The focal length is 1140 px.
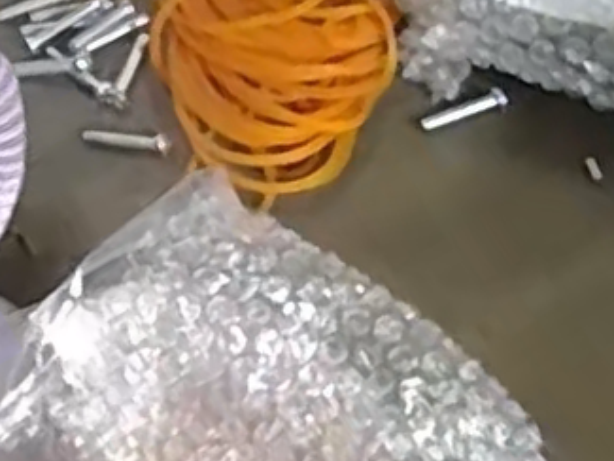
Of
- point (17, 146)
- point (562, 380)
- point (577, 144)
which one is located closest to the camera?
point (17, 146)

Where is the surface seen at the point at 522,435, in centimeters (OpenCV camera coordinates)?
(4.4, 4.2, 23.8)

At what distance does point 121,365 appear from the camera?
24.2cm

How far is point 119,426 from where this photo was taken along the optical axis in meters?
0.241

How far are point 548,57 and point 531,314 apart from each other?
6.2 cm

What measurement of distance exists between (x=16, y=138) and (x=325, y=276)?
0.072 meters

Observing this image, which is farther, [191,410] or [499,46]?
[499,46]

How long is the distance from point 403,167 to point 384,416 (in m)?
0.078

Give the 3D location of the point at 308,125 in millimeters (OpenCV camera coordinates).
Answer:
(0, -27, 291)

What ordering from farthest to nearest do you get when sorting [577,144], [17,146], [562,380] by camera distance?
[577,144] → [562,380] → [17,146]

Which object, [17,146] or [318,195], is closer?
[17,146]

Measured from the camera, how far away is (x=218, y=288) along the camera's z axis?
0.801 feet

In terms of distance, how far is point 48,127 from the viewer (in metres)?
0.301

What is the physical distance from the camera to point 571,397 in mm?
267

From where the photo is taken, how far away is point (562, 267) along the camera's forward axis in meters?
0.284

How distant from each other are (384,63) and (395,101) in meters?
0.010

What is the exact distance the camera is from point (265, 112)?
0.295 metres

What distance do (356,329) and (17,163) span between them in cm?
8.0

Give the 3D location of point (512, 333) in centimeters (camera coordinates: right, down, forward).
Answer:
(4.9, 2.5, 27.5)

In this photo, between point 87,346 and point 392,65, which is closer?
point 87,346

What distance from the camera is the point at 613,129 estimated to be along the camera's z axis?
300 millimetres

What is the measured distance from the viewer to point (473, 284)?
0.922ft

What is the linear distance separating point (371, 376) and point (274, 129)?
7.7 centimetres
